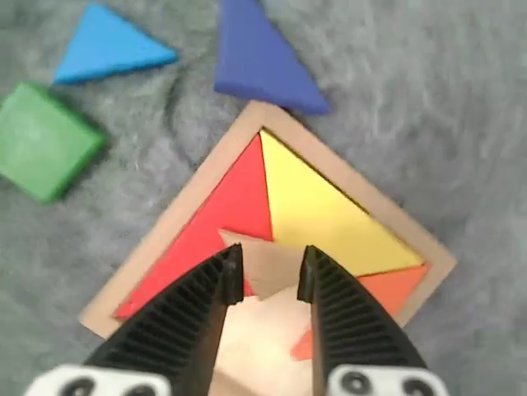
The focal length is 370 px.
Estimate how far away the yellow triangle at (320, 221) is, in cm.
16.0
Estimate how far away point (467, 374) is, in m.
0.201
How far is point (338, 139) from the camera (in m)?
0.169
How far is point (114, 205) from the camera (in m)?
0.160
